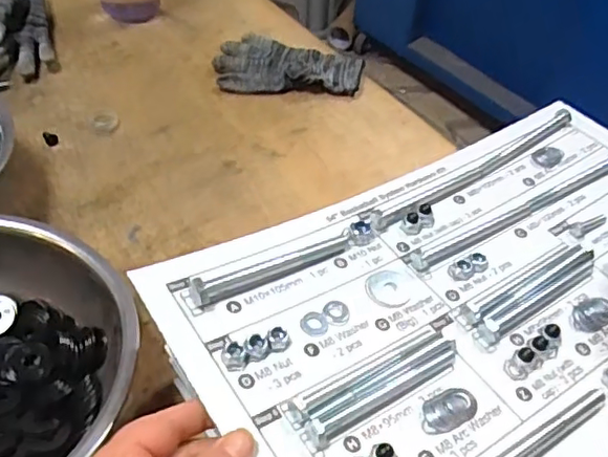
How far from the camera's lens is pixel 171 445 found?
0.302m

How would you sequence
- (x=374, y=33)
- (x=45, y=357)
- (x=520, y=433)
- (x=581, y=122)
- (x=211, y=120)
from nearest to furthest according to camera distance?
(x=520, y=433), (x=45, y=357), (x=581, y=122), (x=211, y=120), (x=374, y=33)

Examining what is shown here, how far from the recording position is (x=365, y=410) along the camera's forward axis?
0.329 m

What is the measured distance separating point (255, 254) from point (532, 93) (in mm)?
1506

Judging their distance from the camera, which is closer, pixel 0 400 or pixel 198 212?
pixel 0 400

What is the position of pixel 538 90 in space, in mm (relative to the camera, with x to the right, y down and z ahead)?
(629, -370, 1682)

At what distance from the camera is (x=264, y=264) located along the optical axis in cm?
39.5

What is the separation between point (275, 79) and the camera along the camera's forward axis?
72.7 centimetres

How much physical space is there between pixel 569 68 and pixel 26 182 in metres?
1.387

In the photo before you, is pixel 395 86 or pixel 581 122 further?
pixel 395 86

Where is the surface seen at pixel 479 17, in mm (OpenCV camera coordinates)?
(481, -579, 1716)

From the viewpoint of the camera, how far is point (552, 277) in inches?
16.02

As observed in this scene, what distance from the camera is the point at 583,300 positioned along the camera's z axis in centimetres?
39.8

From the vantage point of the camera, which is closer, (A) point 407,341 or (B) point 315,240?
(A) point 407,341

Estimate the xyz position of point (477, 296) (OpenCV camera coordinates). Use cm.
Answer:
(11.0, 4.3, 39.6)

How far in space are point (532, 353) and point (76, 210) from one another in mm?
418

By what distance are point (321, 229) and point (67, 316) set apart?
0.211 meters

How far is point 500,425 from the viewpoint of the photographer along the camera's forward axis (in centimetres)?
33.6

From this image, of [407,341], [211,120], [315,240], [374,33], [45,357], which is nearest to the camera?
[407,341]

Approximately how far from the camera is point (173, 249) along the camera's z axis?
0.561m

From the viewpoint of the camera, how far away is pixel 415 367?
0.352 meters

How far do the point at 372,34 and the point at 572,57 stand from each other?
26.80 inches

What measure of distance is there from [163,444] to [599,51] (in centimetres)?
151.1
